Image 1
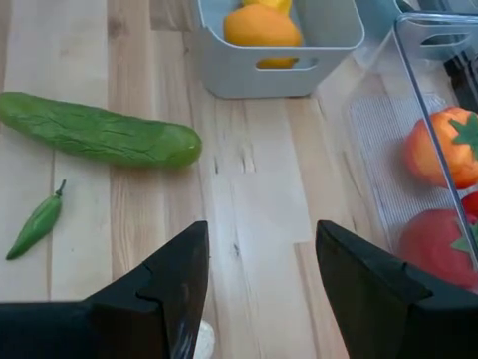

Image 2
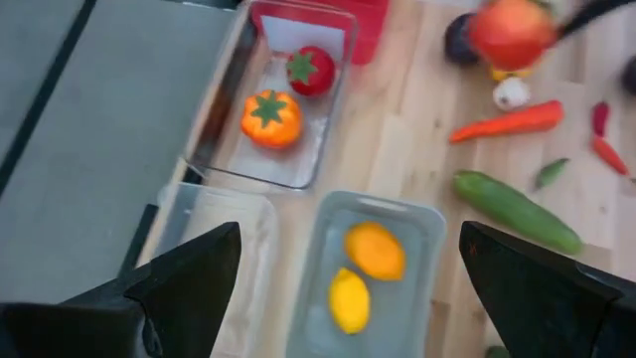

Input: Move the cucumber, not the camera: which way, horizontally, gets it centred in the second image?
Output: Left
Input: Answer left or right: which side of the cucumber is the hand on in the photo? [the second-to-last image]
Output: Right
